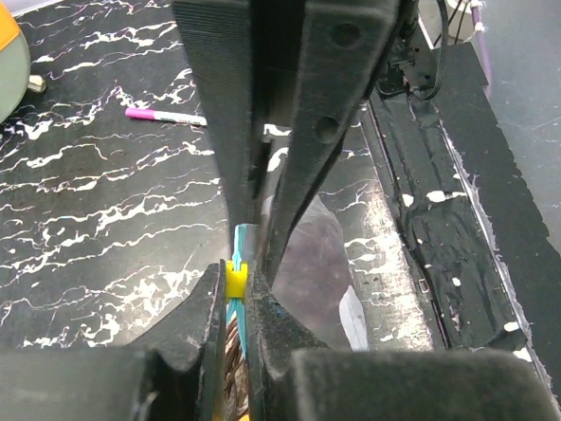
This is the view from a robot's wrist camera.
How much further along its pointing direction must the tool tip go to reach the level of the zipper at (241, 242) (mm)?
15 millimeters

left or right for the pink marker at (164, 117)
Left

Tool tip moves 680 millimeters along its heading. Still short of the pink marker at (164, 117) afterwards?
No

